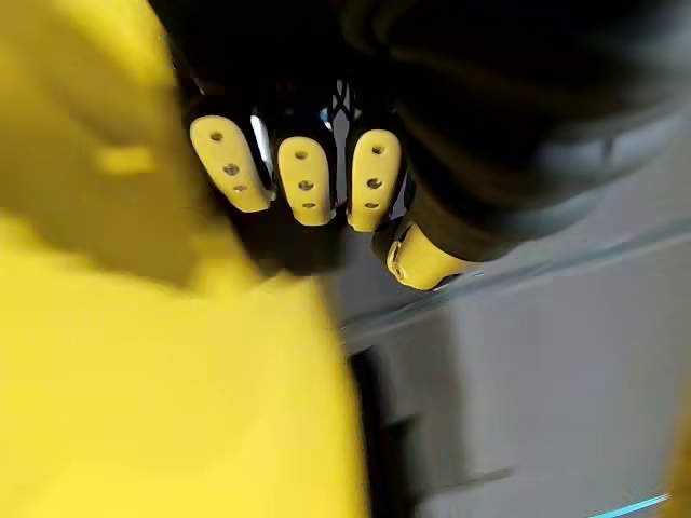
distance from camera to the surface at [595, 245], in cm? 84.7
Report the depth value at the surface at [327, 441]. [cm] 12.6
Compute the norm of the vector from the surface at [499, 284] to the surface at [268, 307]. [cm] 84.3
